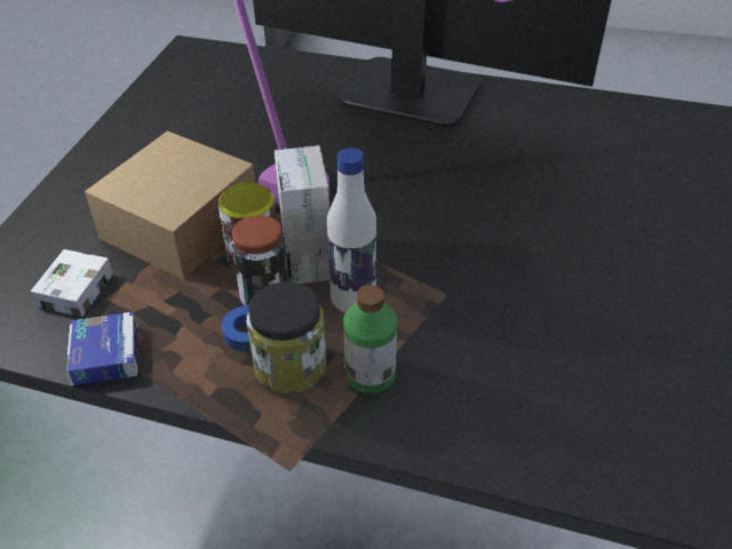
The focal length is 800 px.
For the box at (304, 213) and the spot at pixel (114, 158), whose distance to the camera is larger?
The spot at pixel (114, 158)
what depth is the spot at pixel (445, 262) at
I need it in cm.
112.1cm
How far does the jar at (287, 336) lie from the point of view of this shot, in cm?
88.6cm
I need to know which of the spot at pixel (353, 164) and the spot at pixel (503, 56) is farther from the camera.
The spot at pixel (503, 56)
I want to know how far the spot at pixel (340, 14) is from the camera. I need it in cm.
138.3cm
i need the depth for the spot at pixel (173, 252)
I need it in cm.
106.7cm
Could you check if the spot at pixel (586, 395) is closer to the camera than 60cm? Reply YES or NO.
NO
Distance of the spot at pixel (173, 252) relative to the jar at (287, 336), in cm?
26.9cm
